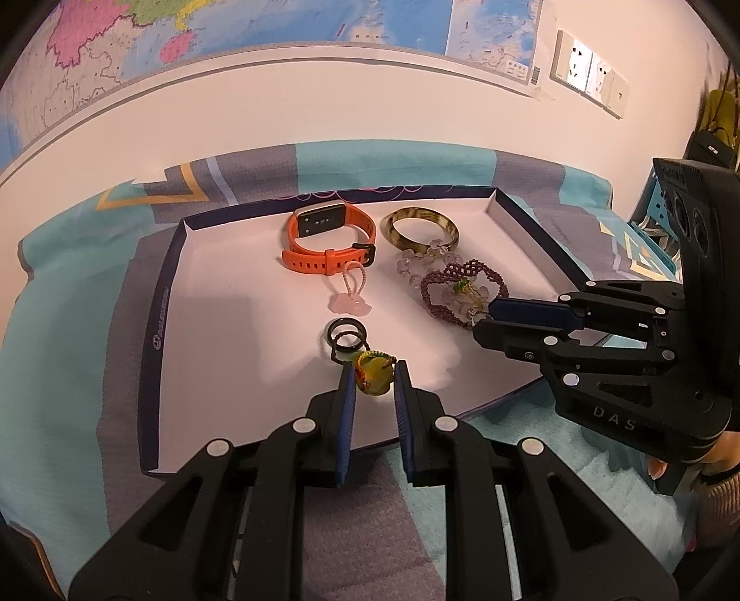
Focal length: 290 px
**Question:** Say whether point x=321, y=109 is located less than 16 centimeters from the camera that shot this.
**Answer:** No.

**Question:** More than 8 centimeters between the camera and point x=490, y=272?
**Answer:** Yes.

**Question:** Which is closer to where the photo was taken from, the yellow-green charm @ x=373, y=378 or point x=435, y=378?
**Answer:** yellow-green charm @ x=373, y=378

